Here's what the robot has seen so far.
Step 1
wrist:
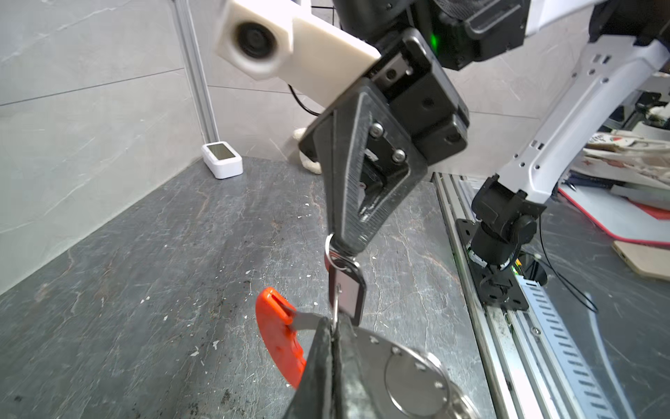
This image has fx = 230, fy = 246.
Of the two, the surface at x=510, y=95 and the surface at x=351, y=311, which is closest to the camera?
Going with the surface at x=351, y=311.
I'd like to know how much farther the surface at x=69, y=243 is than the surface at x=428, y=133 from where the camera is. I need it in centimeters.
About 29.7 cm further away.
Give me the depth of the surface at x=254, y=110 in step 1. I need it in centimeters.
73.2 cm.
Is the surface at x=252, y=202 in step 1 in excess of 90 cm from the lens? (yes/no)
No
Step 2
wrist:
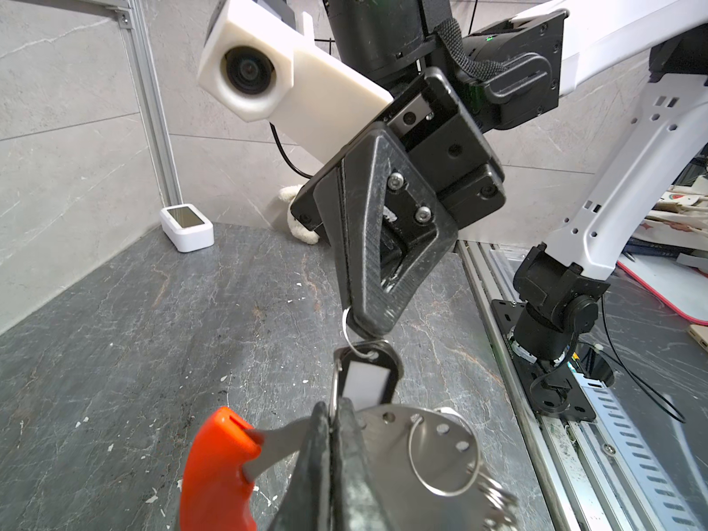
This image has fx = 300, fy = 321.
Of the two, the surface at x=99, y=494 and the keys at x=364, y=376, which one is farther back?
I think the surface at x=99, y=494.
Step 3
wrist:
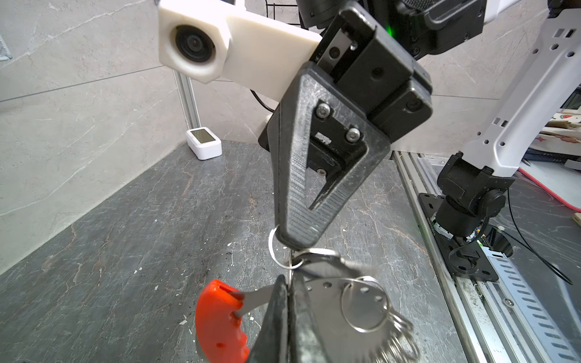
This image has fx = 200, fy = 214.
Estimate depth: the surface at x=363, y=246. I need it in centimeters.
Maybe 38.4 cm.
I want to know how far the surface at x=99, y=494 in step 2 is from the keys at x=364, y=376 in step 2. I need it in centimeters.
33.2 cm
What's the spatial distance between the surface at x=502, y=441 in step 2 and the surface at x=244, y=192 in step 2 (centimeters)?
My estimate is 68.3 cm.
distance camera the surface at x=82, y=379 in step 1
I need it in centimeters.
Approximately 27.8 cm.
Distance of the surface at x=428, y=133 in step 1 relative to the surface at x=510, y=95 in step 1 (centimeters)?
~61.7 cm
